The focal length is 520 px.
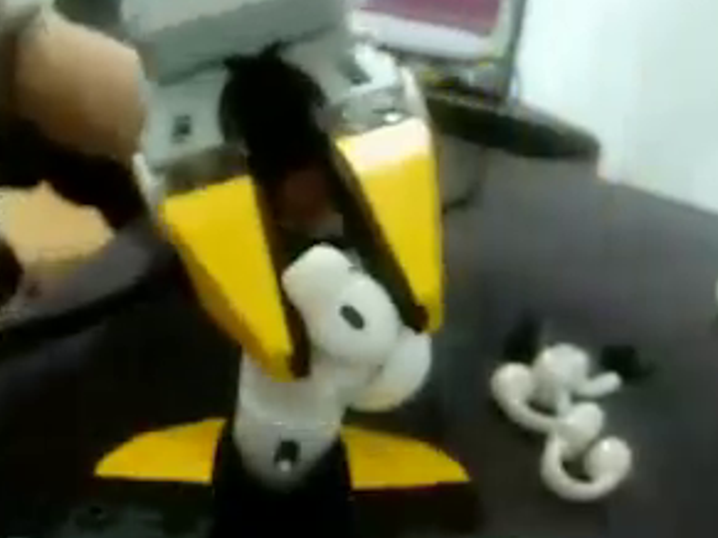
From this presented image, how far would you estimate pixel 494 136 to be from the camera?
1.250 m

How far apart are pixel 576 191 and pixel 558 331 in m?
0.353

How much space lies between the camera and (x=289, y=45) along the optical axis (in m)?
0.171

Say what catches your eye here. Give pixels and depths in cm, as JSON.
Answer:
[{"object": "white earphone", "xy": [334, 302], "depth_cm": 8.5}, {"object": "small white charging case", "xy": [277, 415], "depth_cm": 9.5}]

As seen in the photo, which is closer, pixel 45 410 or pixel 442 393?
pixel 45 410

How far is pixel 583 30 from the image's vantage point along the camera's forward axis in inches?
55.36

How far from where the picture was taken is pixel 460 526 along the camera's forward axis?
3.21 inches

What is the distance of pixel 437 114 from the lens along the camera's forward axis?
124.3cm

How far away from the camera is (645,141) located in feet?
3.413

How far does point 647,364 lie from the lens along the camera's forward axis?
204mm

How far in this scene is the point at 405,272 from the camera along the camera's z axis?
3.50 inches

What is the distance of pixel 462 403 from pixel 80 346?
118 millimetres

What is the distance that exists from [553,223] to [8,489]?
378 mm

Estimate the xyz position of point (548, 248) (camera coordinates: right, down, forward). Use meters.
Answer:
(0.123, -0.010, 0.324)

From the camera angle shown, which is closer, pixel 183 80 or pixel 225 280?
pixel 225 280

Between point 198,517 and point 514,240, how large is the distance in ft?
0.915

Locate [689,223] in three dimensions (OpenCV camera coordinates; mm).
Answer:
(384, -36, 516)

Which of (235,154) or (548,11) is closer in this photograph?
(235,154)
